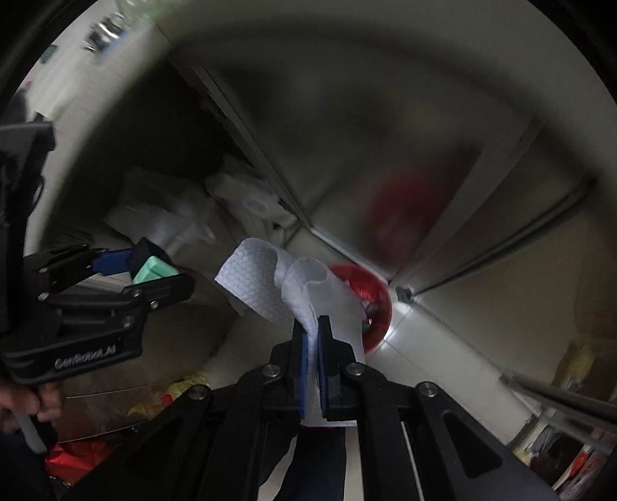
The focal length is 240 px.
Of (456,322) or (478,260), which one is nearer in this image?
(478,260)

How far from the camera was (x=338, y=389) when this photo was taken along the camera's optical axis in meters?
0.069

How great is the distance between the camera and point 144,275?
5.47 inches

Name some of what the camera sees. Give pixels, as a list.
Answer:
- white paper towel (296, 285)

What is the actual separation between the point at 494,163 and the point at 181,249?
19.65 inches

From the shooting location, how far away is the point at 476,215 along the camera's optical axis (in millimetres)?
171

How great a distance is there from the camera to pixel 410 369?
2.071 ft

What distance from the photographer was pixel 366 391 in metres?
0.062

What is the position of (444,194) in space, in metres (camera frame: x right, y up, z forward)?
(0.123, 0.063, 0.183)

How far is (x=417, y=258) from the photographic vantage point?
381 mm

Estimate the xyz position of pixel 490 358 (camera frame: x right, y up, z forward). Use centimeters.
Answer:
(61.6, -32.8, 57.5)

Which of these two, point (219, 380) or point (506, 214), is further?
point (219, 380)

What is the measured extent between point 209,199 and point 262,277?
411 millimetres

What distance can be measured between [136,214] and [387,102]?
47.2 centimetres

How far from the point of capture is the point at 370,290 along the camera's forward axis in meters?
0.583

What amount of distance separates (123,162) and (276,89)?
1.093ft

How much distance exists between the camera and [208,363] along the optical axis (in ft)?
2.425

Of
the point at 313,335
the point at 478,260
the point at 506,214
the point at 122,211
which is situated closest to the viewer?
the point at 313,335
